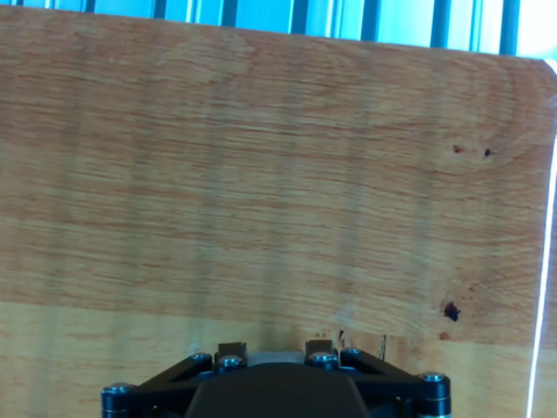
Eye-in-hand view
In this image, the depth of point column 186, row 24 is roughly 29.7 cm.
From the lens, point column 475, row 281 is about 29.3 cm away.
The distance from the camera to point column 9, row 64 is 29.4 cm.
